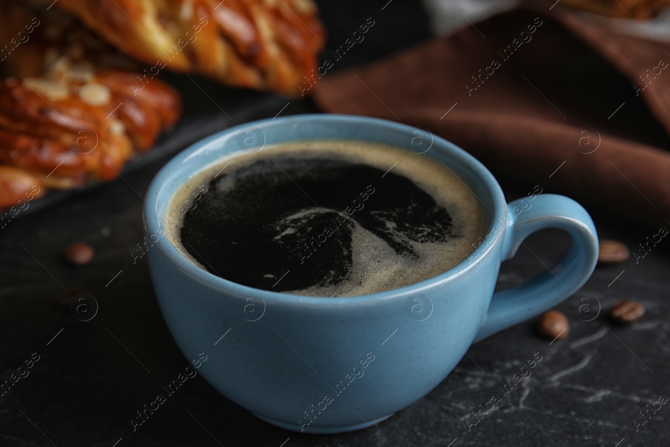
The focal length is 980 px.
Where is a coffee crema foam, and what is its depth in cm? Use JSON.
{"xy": [327, 218], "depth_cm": 26.6}
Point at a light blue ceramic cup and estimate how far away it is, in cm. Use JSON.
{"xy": [362, 329], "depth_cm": 22.7}
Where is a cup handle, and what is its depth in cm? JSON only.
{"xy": [557, 275], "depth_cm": 26.2}
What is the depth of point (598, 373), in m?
0.286
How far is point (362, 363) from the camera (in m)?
0.233
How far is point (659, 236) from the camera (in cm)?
34.2
